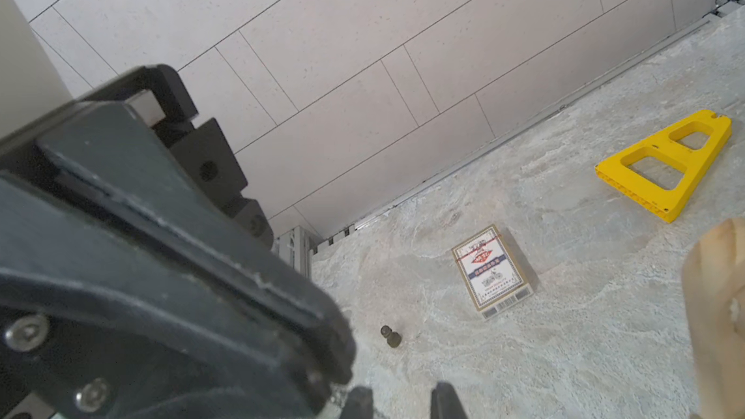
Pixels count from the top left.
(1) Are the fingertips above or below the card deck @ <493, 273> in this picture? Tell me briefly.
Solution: The fingertips appear below the card deck @ <493, 273> in the picture.
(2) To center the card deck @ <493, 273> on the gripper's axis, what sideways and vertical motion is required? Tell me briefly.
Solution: Go 100 mm to the right and 234 mm down.
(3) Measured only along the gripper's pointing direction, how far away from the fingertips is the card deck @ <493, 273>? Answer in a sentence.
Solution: Only counting the approach direction, the card deck @ <493, 273> is forward of the fingertip plane by 310 mm.
